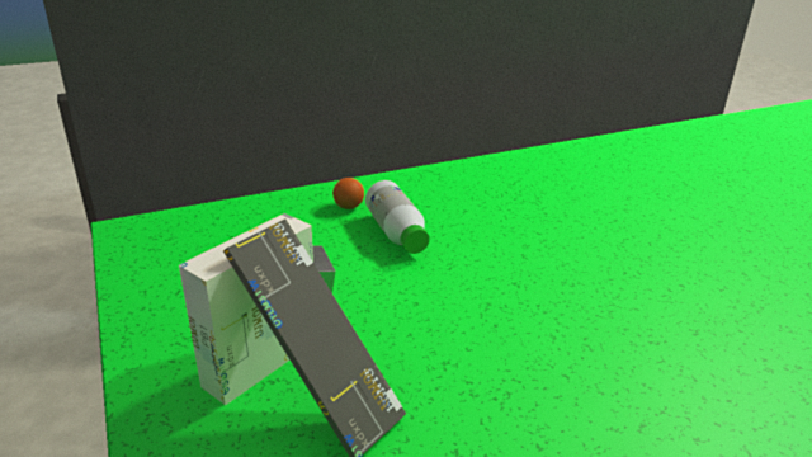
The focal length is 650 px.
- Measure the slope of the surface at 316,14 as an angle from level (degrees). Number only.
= 90
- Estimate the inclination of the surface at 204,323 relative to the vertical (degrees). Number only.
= 0
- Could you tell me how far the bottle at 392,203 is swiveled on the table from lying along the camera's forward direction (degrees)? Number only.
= 22
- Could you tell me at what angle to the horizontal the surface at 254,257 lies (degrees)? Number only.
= 46
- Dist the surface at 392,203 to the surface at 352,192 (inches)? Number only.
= 3.0
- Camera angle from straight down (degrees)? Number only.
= 60
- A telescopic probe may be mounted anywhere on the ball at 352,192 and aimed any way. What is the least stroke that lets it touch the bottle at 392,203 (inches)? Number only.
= 0.5
